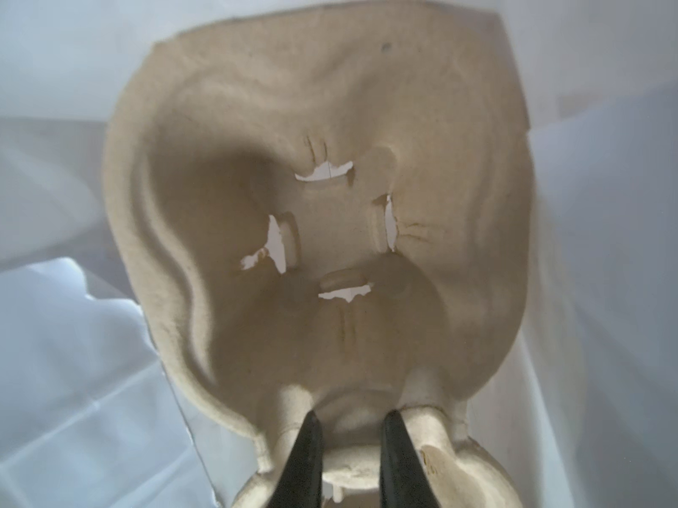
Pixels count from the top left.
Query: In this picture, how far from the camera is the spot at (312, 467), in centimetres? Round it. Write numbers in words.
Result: Seven centimetres
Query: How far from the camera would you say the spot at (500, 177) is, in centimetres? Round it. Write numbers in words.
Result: Eight centimetres
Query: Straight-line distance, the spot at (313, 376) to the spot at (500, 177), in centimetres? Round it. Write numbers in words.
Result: Eight centimetres
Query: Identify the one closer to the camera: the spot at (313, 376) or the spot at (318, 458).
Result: The spot at (318, 458)
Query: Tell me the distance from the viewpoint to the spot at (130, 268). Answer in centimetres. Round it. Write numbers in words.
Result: Eight centimetres
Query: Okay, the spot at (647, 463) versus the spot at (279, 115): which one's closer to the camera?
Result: The spot at (279, 115)
